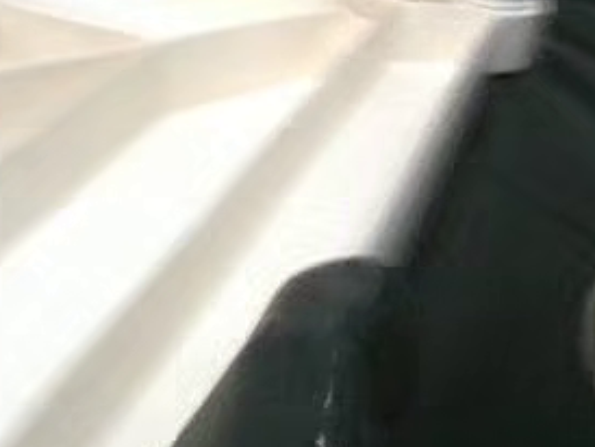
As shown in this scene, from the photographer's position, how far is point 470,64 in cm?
39.2

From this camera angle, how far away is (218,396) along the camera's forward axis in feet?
0.24

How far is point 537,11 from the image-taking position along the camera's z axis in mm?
433

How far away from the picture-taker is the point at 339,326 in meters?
0.08

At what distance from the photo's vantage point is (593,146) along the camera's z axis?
0.41 metres

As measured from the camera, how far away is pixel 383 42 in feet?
1.27

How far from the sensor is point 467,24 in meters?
0.41

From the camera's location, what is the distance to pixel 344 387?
0.228 ft
